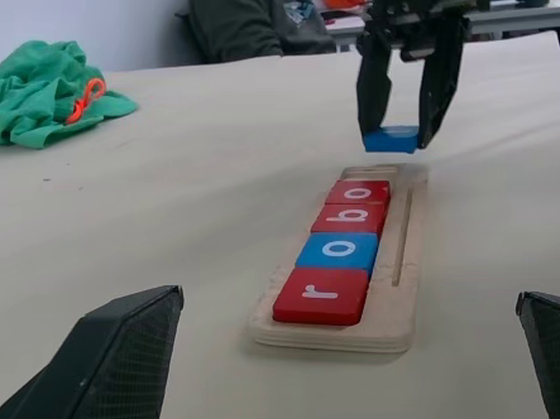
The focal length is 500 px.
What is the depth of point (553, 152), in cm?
31.4
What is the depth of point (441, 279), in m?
0.212
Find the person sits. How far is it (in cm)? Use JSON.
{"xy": [254, 14], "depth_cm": 93.5}
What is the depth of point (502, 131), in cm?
35.1
